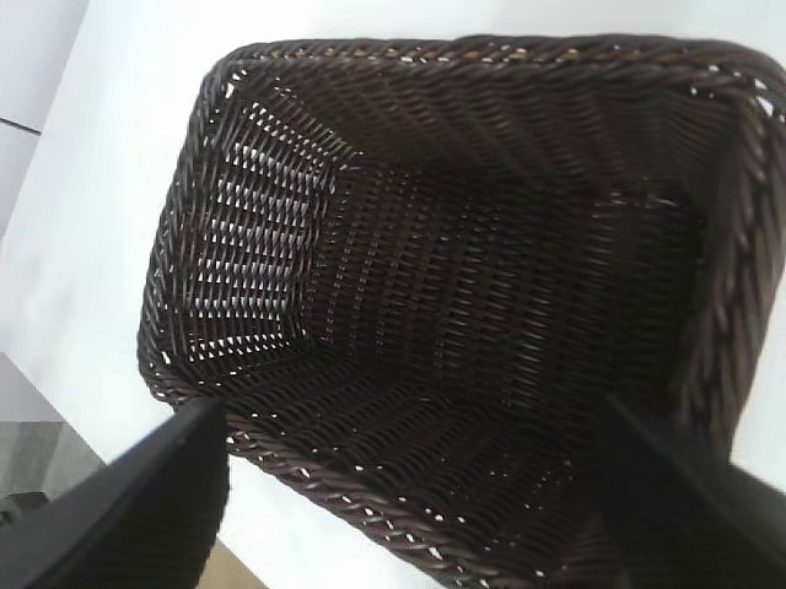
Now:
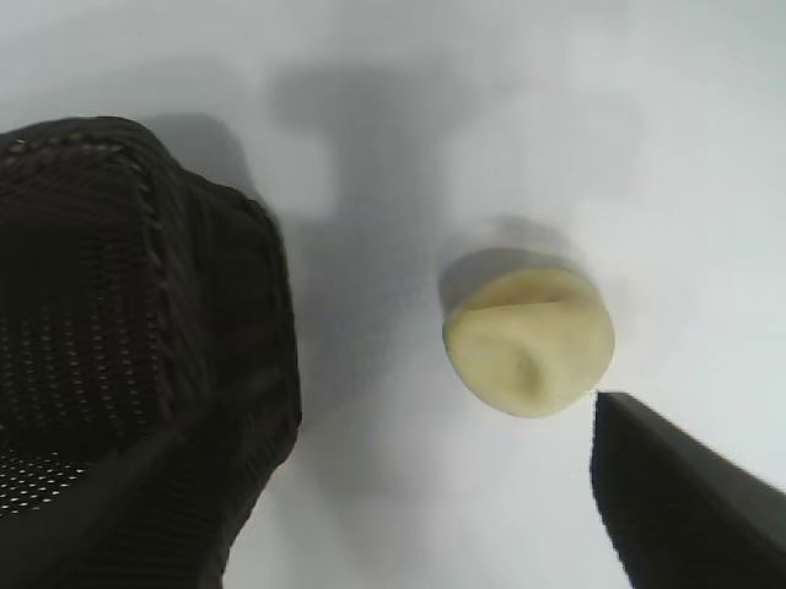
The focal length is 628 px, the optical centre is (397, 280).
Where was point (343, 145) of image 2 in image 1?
out of view
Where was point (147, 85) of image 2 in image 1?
hidden
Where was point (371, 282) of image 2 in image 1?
out of view
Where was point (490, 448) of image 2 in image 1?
out of view
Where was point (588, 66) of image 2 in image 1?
out of view
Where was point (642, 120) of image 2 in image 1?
out of view
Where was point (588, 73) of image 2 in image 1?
out of view
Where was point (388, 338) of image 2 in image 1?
out of view
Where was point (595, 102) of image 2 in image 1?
out of view
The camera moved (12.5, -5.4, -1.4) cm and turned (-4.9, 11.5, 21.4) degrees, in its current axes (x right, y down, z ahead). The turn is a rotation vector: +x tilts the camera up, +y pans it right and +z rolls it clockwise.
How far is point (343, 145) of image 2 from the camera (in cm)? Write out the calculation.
Match in image 1: out of view, so can't triangulate
Depth by eye ~ 29.0 cm
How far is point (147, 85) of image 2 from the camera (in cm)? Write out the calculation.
Match in image 1: hidden, so can't triangulate
Depth by eye ~ 33.0 cm
